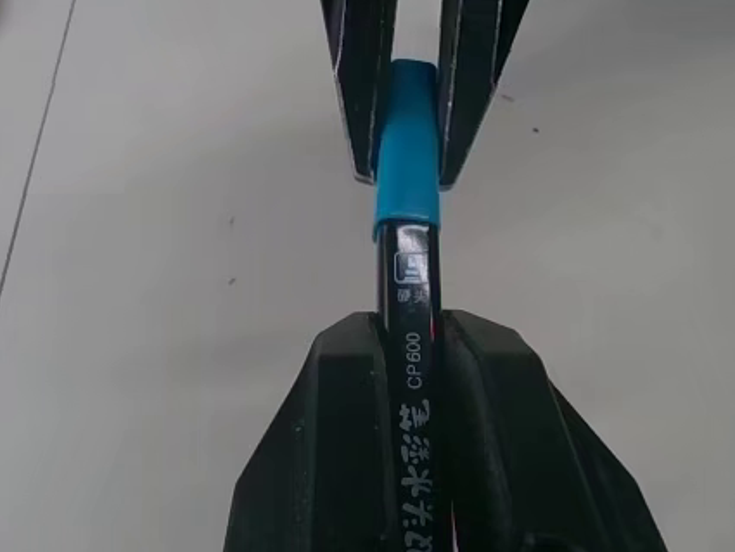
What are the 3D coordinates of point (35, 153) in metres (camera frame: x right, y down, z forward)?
(-0.150, -0.055, 0.302)

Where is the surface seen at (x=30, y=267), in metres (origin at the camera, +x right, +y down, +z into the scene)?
(-0.134, -0.003, 0.266)

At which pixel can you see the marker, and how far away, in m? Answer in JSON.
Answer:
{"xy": [414, 383], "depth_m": 0.086}

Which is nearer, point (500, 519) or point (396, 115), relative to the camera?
point (500, 519)

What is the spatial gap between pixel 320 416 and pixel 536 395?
0.075 feet

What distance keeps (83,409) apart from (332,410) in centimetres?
18.2

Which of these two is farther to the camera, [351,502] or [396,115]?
[396,115]

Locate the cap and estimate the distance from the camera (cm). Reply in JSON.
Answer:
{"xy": [407, 156], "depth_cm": 10.7}

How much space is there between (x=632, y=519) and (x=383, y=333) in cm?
3.8

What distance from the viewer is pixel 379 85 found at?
0.359 ft

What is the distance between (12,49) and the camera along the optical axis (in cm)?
35.3

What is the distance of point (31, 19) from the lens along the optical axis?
0.364 m

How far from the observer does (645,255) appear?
0.202 meters

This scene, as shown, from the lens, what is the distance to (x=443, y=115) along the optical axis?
11.2 centimetres

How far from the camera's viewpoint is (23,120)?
1.041 ft

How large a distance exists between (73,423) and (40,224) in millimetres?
96

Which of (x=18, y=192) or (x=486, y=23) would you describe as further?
(x=18, y=192)

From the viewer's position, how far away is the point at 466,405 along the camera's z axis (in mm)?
77

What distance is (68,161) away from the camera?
293 mm
